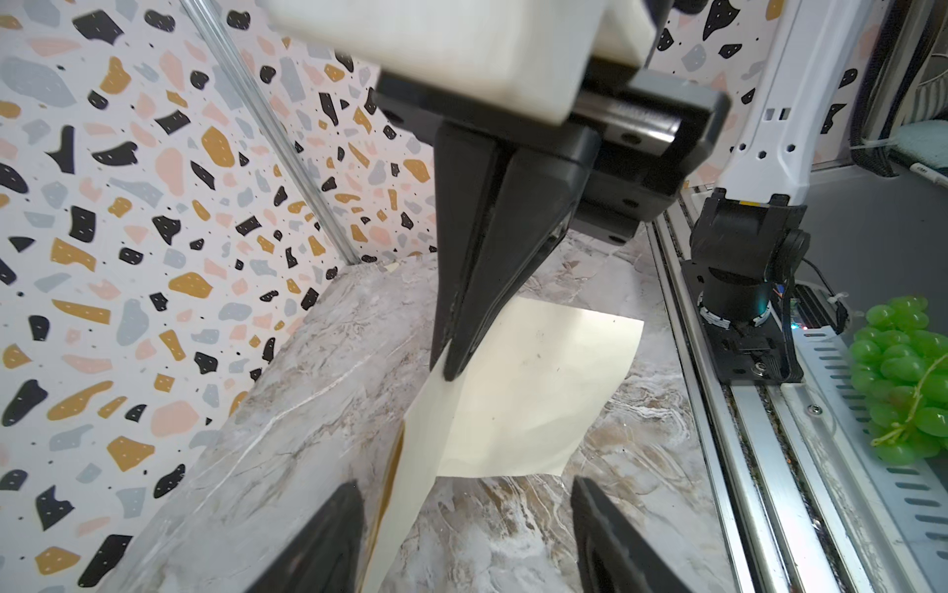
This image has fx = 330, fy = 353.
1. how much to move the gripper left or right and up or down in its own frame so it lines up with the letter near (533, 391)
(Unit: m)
right: 0.041; down: 0.038
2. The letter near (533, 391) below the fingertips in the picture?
no
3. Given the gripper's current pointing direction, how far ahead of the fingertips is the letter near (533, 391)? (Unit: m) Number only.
0.093
